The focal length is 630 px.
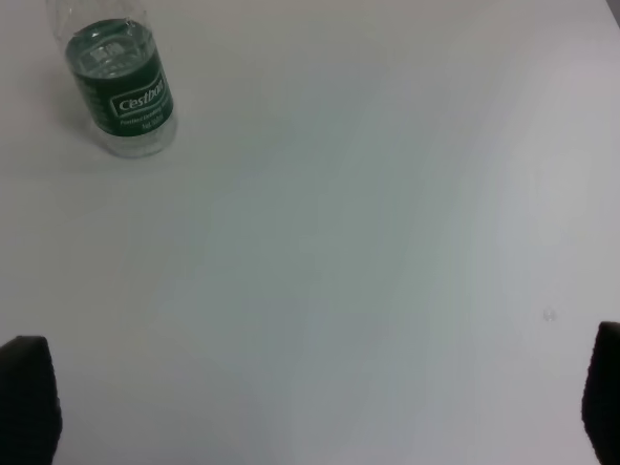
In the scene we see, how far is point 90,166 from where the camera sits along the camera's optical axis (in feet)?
1.535

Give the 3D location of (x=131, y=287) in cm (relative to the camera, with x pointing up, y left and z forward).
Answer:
(-3.5, 11.4, 40.5)

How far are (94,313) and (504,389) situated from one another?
249 mm

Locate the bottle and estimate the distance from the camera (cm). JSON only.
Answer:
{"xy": [118, 86], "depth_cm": 41.0}

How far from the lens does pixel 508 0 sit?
58.5 centimetres

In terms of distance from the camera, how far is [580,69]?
1.729ft

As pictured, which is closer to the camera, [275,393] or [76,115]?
[275,393]

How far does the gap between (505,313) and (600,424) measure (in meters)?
0.282

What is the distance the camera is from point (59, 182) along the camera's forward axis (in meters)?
0.459

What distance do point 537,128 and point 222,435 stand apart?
323 millimetres

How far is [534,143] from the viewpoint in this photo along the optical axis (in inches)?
18.81

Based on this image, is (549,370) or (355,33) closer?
(549,370)

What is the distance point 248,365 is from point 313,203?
0.423 ft

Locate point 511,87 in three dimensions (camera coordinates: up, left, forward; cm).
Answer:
(11.7, -16.2, 51.5)

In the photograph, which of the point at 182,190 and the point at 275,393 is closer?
the point at 275,393

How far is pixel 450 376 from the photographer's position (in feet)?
1.207

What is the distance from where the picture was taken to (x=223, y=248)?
42.3cm

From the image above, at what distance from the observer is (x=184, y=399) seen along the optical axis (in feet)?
1.183
